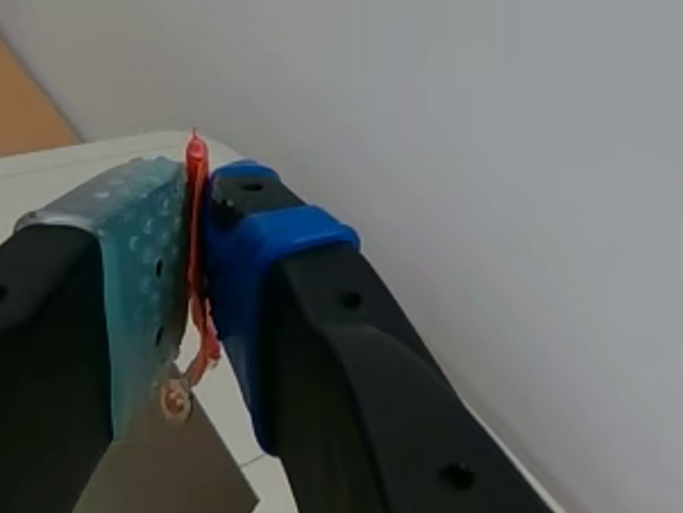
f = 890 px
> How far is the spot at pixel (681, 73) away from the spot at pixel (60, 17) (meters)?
0.689 meters
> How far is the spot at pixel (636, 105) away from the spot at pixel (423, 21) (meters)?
0.172 meters
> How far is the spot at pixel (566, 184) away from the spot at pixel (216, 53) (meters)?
0.360 meters
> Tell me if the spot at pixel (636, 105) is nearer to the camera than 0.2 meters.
no
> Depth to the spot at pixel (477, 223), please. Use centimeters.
68.1 centimeters
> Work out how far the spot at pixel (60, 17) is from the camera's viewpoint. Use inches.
38.0 inches
